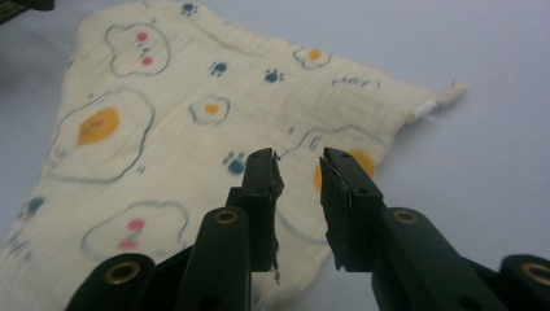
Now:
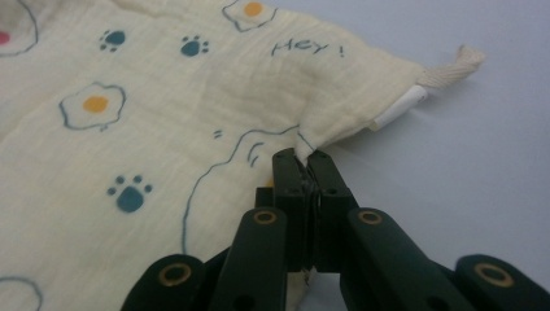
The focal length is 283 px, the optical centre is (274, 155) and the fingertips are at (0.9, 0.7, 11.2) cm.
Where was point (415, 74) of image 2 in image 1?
[425, 95]
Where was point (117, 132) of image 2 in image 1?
[226, 126]
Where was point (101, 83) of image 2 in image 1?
[213, 95]
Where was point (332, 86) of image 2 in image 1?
[374, 104]
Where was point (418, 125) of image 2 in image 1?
[429, 127]
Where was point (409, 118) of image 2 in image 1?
[423, 123]
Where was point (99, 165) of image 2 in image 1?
[217, 145]
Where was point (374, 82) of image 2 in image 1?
[397, 101]
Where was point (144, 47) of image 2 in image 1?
[240, 74]
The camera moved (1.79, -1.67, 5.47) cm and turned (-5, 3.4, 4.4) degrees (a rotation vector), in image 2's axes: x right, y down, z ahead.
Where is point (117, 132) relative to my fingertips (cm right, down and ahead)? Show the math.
In image 1: (226, 126)
Lens distortion: small
Without the rotation = (226, 126) rotated by (5, -3.4, -4.4) degrees = (205, 105)
Shift in x = 205 - 117 = 88 px
Pixels from centre = 205 - 274 = -69 px
Depth = (focal length * move right - pixels from centre * move ahead) / shift = (283 * 1.79 - (-69) * 5.47) / 88 = (506.57 - (-377.43)) / 88 = 884 / 88 = 10.0 cm
Right of the camera = (x - centre x) * depth / focal length = (117 - 274) * 10.0 / 283 = -5.5 cm
Down from the camera = (y - centre y) * depth / focal length = (132 - 155) * 10.0 / 283 = -0.8 cm
Offset = (right, down, depth) - fingertips = (-5.5, -0.8, 10.0) - (0.9, 0.7, 11.2) = (-6.4, -1.5, -1.2) cm
Between the fingers? no
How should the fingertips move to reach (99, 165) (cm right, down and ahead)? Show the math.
In image 1: (217, 145)
Lens distortion: small
Without the rotation = (217, 145) rotated by (5, -3.4, -4.4) degrees = (197, 125)
Shift in x = 197 - 99 = 98 px
Pixels from centre = 197 - 274 = -77 px
Depth = (focal length * move right - pixels from centre * move ahead) / shift = (283 * 1.79 - (-77) * 5.47) / 98 = (506.57 - (-421.19)) / 98 = 927.76 / 98 = 9.5 cm
Right of the camera = (x - centre x) * depth / focal length = (99 - 274) * 9.5 / 283 = -5.9 cm
Down from the camera = (y - centre y) * depth / focal length = (165 - 155) * 9.5 / 283 = 0.3 cm
Offset = (right, down, depth) - fingertips = (-5.9, 0.3, 9.5) - (0.9, 0.7, 11.2) = (-6.8, -0.4, -1.7) cm
Between the fingers? no
